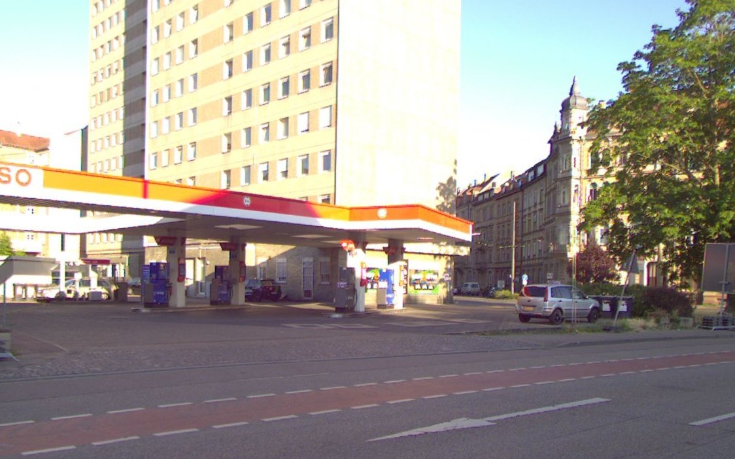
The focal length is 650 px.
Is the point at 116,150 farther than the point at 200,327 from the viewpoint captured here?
Yes

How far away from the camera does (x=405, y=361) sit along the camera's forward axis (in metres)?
14.0

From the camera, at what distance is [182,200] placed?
21.5 metres

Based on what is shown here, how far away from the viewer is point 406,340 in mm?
17939

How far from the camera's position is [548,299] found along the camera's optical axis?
26.5 metres

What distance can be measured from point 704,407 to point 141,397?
7453mm

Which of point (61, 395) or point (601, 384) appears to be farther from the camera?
point (601, 384)

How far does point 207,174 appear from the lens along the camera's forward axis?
169ft

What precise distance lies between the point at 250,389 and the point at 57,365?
4102mm

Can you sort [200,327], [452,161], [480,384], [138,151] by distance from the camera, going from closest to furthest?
[480,384] → [200,327] → [452,161] → [138,151]

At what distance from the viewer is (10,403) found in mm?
7801

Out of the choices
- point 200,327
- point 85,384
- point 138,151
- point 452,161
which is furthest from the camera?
point 138,151

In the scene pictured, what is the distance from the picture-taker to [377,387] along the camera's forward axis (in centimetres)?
1000

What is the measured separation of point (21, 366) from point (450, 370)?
783 cm

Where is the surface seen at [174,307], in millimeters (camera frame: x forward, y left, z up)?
(27941, 8573, -3301)

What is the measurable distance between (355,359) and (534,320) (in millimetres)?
13801

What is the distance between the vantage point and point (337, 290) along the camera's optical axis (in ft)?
91.9

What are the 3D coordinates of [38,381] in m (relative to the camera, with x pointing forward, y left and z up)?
(9.58, 5.18, -2.28)

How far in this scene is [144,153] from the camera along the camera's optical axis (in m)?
58.4

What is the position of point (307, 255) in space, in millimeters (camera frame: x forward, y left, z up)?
(43150, 4031, -1697)

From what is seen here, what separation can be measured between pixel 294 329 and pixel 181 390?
34.4ft

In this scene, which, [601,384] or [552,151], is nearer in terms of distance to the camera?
[601,384]

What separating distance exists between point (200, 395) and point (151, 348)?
5485 mm
